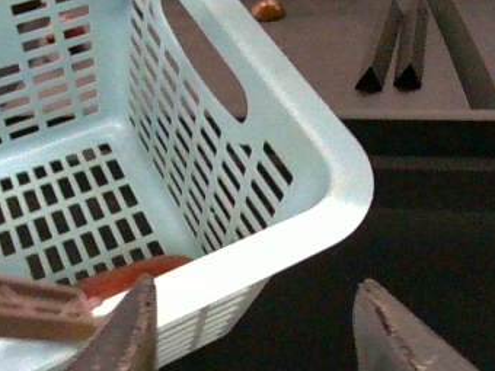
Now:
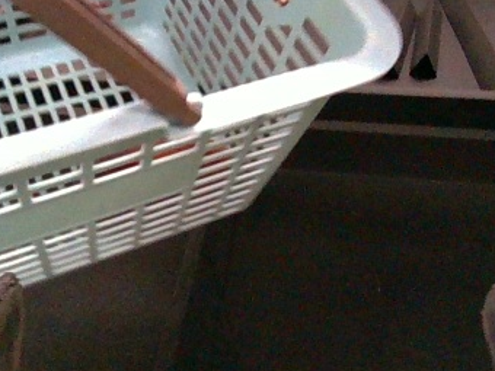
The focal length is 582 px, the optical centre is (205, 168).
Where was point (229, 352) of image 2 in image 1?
out of view
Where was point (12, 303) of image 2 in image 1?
on the gripper
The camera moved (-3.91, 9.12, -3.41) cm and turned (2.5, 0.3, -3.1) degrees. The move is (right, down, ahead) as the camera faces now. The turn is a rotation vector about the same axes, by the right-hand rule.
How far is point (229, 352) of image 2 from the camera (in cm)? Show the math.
In image 1: out of view, so can't triangulate
Depth ≈ 56.8 cm
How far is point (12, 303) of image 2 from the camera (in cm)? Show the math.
In image 1: it moves with the camera, so can't triangulate
Depth ≈ 9.5 cm
